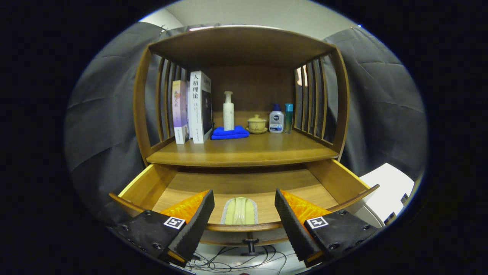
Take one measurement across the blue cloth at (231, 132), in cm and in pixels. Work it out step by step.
Real size: about 12.1 cm
Endpoints: (212, 134), (247, 131)
Size in the image = sqrt((247 - 212)^2 + (134 - 131)^2) = 35 px
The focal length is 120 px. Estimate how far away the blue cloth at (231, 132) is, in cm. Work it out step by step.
Depth = focal length * real size / size in the image = 120 * 12.1 / 35 = 41.5 cm
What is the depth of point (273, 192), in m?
0.309
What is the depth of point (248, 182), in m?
0.355
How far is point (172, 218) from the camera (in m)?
0.064
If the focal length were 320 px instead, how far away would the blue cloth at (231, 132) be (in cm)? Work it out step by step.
Depth = focal length * real size / size in the image = 320 * 12.1 / 35 = 110.6 cm
